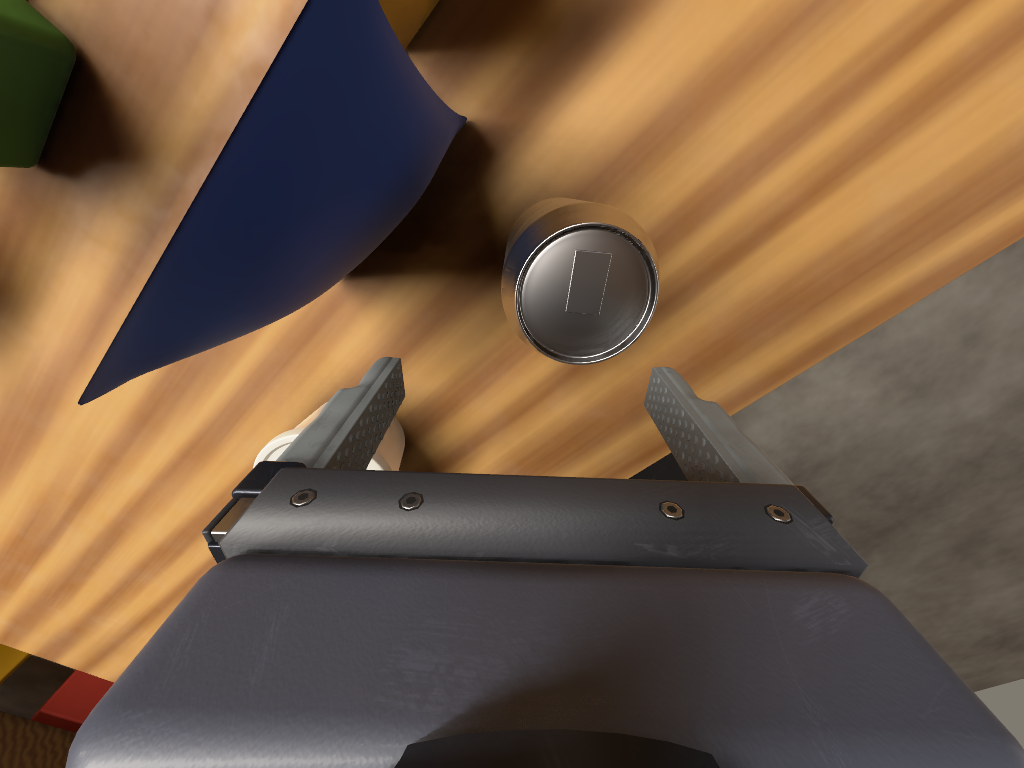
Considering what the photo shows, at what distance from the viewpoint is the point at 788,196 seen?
0.238 metres

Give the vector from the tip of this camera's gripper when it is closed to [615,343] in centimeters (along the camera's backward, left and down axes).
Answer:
(1.0, -3.8, -1.6)

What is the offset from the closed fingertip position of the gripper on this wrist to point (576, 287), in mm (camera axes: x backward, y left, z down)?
(23, -19, -37)

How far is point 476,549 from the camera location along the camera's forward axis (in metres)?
0.061

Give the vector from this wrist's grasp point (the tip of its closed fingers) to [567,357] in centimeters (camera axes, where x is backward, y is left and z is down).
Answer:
(0.8, -1.8, -1.0)

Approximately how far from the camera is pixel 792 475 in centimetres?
139.7

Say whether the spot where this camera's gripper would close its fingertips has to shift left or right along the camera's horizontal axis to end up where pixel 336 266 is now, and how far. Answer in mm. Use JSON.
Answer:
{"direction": "left", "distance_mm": 83}

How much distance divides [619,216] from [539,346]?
0.191 ft

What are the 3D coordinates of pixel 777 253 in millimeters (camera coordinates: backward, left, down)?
(-255, -188, -93)

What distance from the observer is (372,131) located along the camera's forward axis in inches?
4.06

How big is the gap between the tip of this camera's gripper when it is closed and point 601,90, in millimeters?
185

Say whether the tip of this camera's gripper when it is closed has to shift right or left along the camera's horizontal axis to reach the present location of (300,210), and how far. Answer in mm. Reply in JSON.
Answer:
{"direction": "left", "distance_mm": 68}

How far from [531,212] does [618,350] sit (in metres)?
0.090

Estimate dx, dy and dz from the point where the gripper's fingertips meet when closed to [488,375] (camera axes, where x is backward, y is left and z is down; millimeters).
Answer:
(-140, 26, -6)

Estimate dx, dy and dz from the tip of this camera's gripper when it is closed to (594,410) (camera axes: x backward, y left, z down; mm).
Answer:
(-155, -67, 25)

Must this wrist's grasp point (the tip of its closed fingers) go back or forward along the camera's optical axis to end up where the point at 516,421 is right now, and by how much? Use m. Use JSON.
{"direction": "forward", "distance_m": 0.161}

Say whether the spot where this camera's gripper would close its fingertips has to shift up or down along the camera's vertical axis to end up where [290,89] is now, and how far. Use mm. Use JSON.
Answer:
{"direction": "up", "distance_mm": 62}

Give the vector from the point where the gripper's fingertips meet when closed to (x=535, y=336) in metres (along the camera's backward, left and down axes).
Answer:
(0.011, -0.004, -0.019)

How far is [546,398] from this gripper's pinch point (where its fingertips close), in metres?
0.152

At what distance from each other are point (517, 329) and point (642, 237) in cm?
6.1
